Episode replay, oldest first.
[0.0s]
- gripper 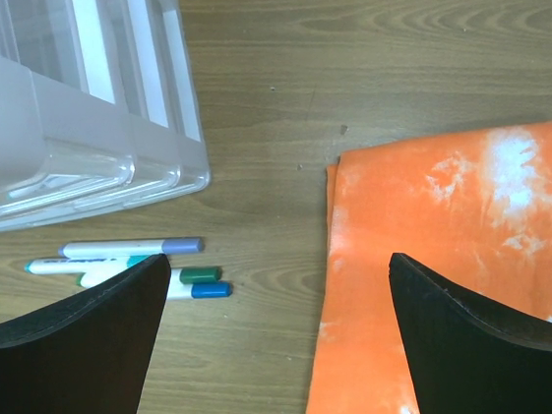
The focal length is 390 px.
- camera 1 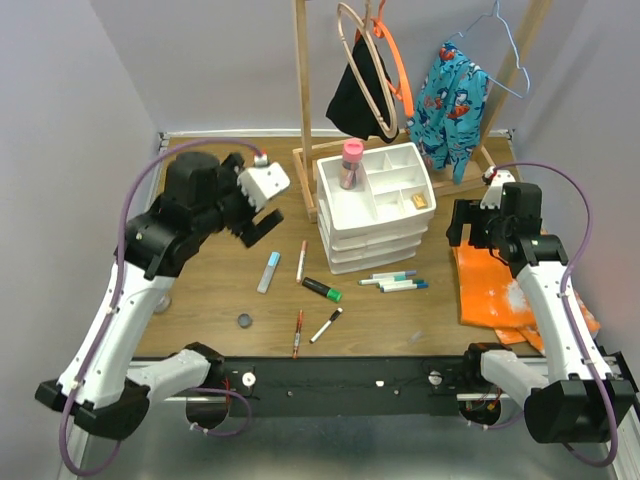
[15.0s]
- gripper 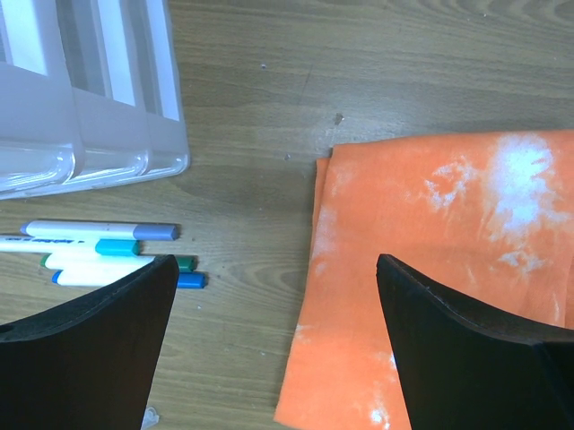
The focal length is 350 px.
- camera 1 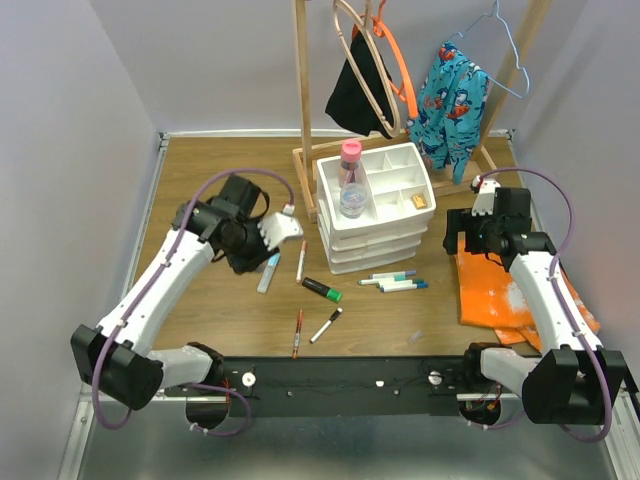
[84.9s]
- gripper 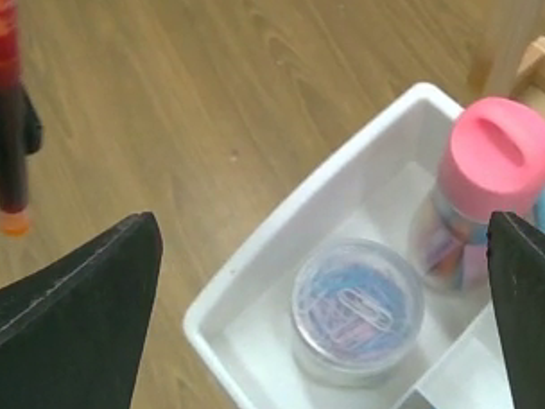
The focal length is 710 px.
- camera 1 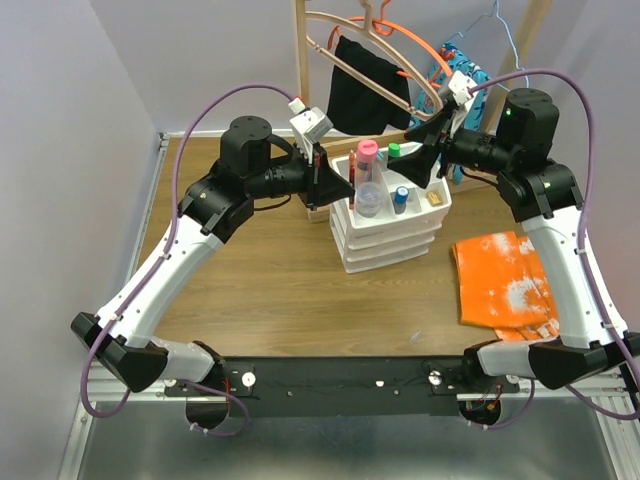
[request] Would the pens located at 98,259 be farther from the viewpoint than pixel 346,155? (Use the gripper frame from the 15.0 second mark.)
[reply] yes
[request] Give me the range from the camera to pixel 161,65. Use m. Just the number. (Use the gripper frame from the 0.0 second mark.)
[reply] 0.256
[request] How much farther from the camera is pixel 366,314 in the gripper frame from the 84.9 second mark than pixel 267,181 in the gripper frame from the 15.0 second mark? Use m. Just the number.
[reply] 0.057
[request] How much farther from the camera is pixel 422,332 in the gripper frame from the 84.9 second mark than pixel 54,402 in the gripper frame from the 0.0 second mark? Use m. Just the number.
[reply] 0.256
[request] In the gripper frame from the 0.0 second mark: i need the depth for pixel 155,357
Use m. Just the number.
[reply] 0.338
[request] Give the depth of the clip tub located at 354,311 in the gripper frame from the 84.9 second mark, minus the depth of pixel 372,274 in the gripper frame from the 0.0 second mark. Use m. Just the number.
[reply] 0.043
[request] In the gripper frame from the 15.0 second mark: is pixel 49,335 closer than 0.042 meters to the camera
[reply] no
